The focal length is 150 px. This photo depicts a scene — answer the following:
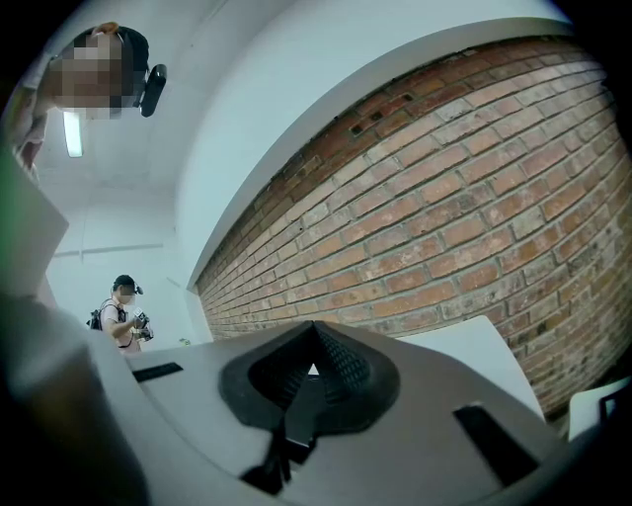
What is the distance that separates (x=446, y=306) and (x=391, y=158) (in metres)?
0.413

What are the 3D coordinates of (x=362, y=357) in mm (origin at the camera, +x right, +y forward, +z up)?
(22, 61, -52)

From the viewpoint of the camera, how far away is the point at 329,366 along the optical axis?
0.083 meters

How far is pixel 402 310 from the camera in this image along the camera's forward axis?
1.173 ft

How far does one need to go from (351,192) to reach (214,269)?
1.236 m

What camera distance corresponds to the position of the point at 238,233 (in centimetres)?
81.5

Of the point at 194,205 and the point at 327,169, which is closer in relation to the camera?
the point at 327,169

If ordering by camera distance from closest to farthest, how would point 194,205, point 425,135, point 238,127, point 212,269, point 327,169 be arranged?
point 425,135 → point 327,169 → point 238,127 → point 194,205 → point 212,269

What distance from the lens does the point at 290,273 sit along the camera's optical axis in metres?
0.589

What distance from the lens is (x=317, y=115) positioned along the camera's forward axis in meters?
0.347

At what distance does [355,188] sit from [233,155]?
55.8 centimetres

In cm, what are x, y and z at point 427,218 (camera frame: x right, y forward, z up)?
(26.8, 31.2, 7.6)

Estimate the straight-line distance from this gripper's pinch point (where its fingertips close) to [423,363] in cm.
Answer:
7.9

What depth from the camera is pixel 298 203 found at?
537 mm

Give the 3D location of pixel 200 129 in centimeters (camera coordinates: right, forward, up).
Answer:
(-110.1, 96.6, 113.9)

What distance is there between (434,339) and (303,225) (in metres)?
0.519

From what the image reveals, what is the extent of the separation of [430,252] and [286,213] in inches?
19.54

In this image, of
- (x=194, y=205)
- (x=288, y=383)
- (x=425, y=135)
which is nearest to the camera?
(x=288, y=383)

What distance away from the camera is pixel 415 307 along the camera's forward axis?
0.338 m

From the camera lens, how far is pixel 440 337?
26.6 centimetres

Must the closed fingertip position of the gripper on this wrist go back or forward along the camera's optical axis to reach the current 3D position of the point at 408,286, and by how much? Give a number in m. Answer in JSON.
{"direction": "forward", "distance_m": 0.241}

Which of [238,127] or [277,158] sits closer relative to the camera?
[277,158]

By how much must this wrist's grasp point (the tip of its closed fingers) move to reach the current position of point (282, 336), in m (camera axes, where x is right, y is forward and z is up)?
(-0.014, -0.024, 0.000)

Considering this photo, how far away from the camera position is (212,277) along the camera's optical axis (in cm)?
116.7

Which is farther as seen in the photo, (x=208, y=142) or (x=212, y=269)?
(x=212, y=269)

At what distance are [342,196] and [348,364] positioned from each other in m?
0.438

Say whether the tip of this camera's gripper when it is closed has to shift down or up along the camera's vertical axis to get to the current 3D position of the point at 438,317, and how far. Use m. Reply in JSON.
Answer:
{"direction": "down", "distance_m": 0.122}
